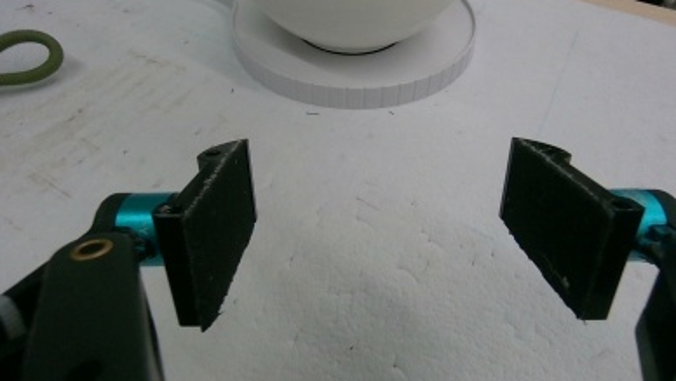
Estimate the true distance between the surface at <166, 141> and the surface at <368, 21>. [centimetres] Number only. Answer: 12.3
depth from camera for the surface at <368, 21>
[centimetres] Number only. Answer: 18.8
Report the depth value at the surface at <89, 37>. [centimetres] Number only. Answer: 26.4
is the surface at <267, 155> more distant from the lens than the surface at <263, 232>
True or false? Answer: True
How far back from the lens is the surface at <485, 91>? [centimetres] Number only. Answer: 22.9
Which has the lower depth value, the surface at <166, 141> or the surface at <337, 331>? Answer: surface at <337, 331>
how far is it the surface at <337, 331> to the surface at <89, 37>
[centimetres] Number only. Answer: 26.5
